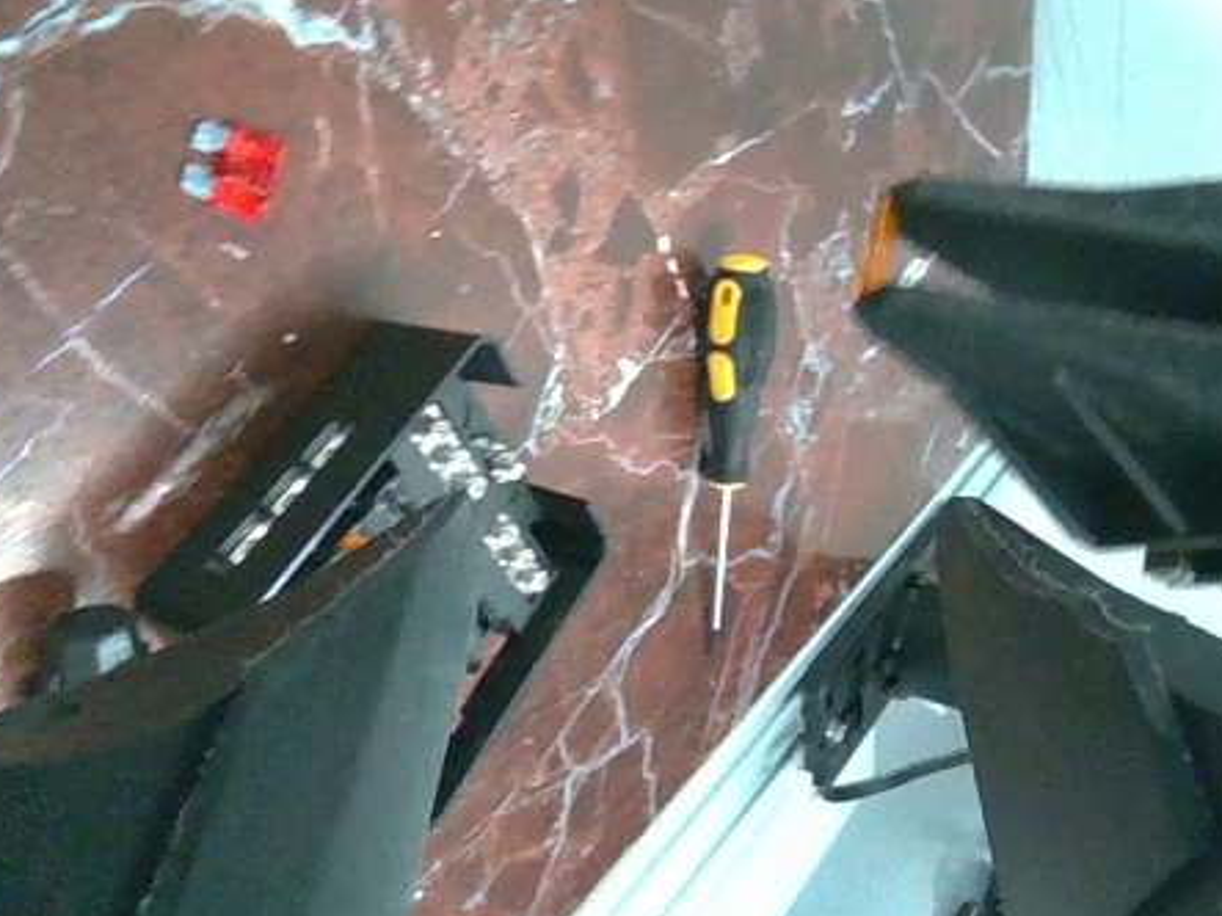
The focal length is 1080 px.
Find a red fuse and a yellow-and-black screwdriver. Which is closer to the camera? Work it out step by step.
Red fuse: at (233, 172), depth: about 21.6 cm
Yellow-and-black screwdriver: at (743, 291), depth: about 36.6 cm
Compare the depths: 21.6 < 36.6
Closer: red fuse
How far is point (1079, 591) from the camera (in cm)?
10.4
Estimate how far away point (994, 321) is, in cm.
19.0
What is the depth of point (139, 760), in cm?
6.4
